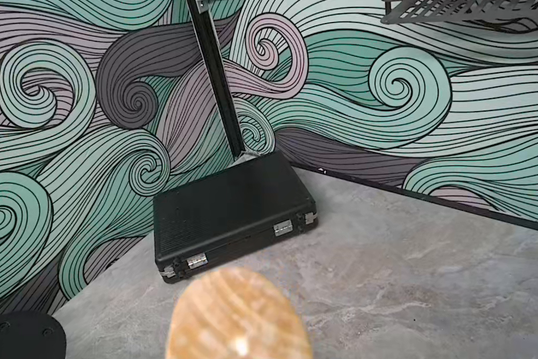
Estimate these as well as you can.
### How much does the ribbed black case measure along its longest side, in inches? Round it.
12 inches.

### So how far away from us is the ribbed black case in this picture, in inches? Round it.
27 inches.

